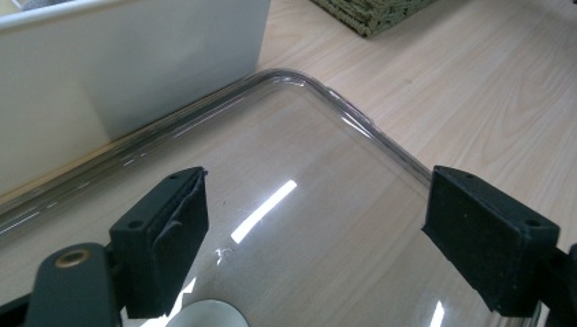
Pixel <2, 179> — depth?
[a] 12.3 centimetres
[b] 24.7 centimetres
-> a
How much farther than pixel <480, 248> is pixel <237, 308> from the camera?
[a] 2.4 centimetres
[b] 11.1 centimetres
[c] 5.1 centimetres
[d] 23.9 centimetres
-> c
what is the distance from camera to pixel <252, 77> minus the distance to pixel <406, 288>
[a] 2.7 centimetres
[b] 5.5 centimetres
[c] 23.1 centimetres
[d] 11.2 centimetres
-> b
If I'm looking through this camera, how far away is pixel <475, 262>?
[a] 4.0 centimetres
[b] 7.6 centimetres
[c] 1.1 centimetres
[d] 2.1 centimetres
-> b
How far off is pixel <339, 260> from whoever took this picture?
[a] 14.5 centimetres
[b] 20.5 centimetres
-> a
